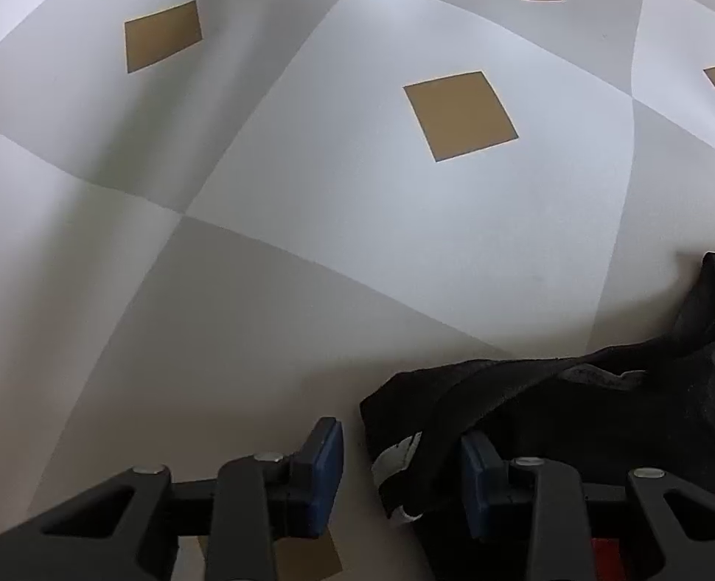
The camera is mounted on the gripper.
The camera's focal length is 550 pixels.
The point at (32, 439) or the floor @ (248, 162), which one's closer?
Answer: Of the floor @ (248, 162) and the point at (32, 439), the shallower in depth is the point at (32, 439).
I'd like the distance from the camera to the point at (583, 191). Answer in centimetres.
Answer: The point at (583, 191) has a depth from the camera of 22.4 centimeters.
the depth at the point at (260, 145)? Answer in centimetres.
Answer: The camera sees the point at (260, 145) at a depth of 22.3 centimeters.
Need to know how much deeper the point at (561, 411) is than the point at (264, 553). Answer in centimetres.
Answer: The additional distance from the camera to the point at (561, 411), beyond the point at (264, 553), is 7.8 centimeters.
depth from camera for the point at (107, 146)
Answer in centimetres.
Answer: The point at (107, 146) is at a depth of 23.4 centimeters.
How far away does the point at (510, 35) sit from the point where this was shot? Answer in centimetres.
Answer: The distance between the lens and the point at (510, 35) is 27.6 centimeters.
